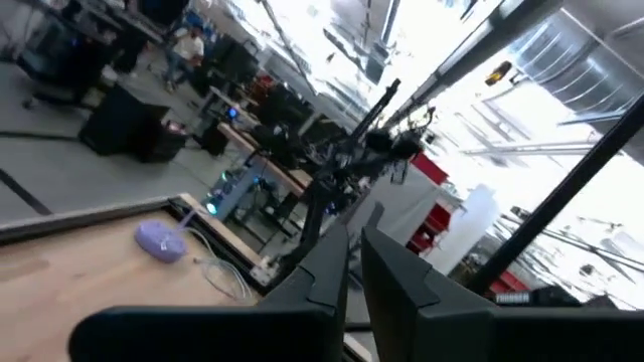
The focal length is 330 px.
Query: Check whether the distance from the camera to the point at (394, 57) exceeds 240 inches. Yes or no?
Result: no
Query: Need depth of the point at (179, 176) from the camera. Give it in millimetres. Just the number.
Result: 3329
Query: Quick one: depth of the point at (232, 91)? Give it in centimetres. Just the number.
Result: 461.0
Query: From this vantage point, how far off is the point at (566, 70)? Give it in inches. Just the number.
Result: 81.8
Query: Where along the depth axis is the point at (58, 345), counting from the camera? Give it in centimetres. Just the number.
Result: 40.2
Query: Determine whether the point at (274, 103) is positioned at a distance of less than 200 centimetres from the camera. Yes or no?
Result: no
